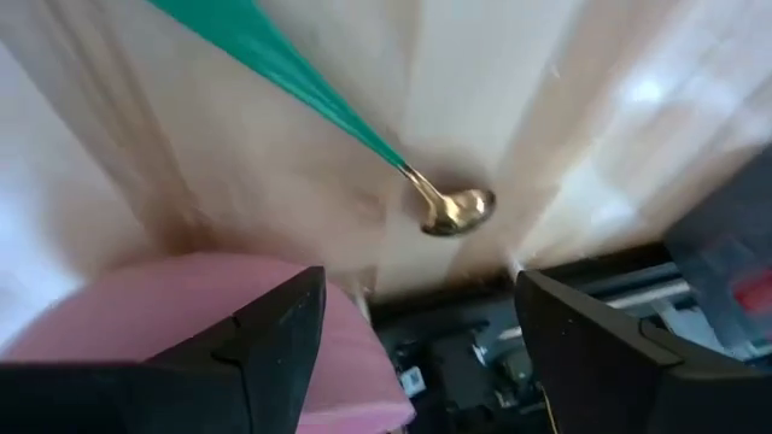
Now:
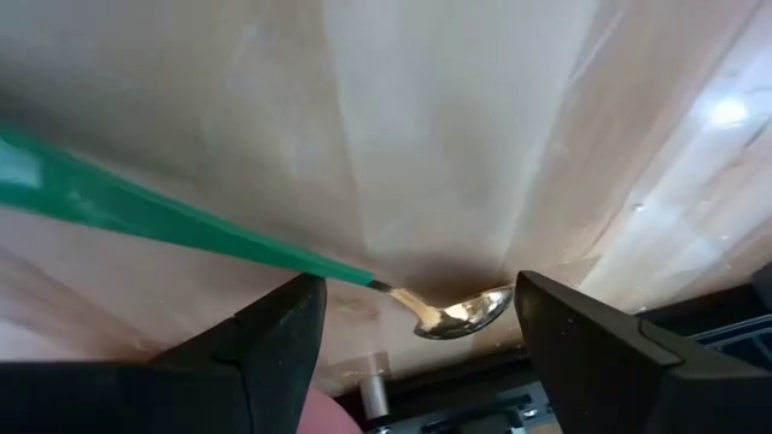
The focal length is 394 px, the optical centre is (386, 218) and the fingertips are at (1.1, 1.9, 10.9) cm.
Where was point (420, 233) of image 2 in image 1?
[444, 128]
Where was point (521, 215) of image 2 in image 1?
[517, 129]
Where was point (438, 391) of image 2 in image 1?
[409, 310]
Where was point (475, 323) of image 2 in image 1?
[460, 226]
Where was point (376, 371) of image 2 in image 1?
[362, 291]
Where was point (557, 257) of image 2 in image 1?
[531, 180]
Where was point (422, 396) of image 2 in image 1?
[400, 317]
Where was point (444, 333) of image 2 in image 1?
[439, 228]
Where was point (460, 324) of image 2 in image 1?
[450, 223]
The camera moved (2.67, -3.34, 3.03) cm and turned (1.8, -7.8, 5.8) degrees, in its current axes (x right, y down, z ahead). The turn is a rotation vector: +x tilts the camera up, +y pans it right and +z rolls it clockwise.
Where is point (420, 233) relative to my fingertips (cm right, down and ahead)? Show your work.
In image 1: (444, 128)
Lens distortion: small
With the camera's turn undone = (444, 128) rotated by (-1.8, 7.8, -5.8) degrees = (490, 130)
Disparity in y = 130 - 233 = -103 px
Pixels from centre = 130 - 218 = -88 px
Depth = (focal length * move down - pixels from centre * move ahead) / disparity = (394 * (-3.34) - (-88) * 3.03) / (-103) = (-1315.96 - (-266.64)) / (-103) = -1049.32 / (-103) = 10.2 cm
Right of the camera = (x - centre x) * depth / focal length = (420 - 386) * 10.2 / 394 = 0.9 cm
Down from the camera = (y - centre y) * depth / focal length = (233 - 218) * 10.2 / 394 = 0.4 cm
Offset = (right, down, depth) - fingertips = (0.9, 0.4, 10.2) - (1.1, 1.9, 10.9) = (-0.2, -1.5, -0.7) cm
Between the fingers? maybe
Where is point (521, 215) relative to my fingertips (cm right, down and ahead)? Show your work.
In image 1: (517, 129)
Lens distortion: small
With the camera's turn undone = (517, 129) rotated by (-1.8, 7.8, -5.8) degrees = (569, 121)
Disparity in y = 121 - 215 = -94 px
Pixels from centre = 121 - 218 = -97 px
Depth = (focal length * move down - pixels from centre * move ahead) / disparity = (394 * (-3.34) - (-97) * 3.03) / (-94) = (-1315.96 - (-293.91)) / (-94) = -1022.05 / (-94) = 10.9 cm
Right of the camera = (x - centre x) * depth / focal length = (521 - 386) * 10.9 / 394 = 3.7 cm
Down from the camera = (y - centre y) * depth / focal length = (215 - 218) * 10.9 / 394 = -0.1 cm
Offset = (right, down, depth) - fingertips = (3.7, -0.1, 10.9) - (1.1, 1.9, 10.9) = (2.6, -2.0, 0.0) cm
Between the fingers? no
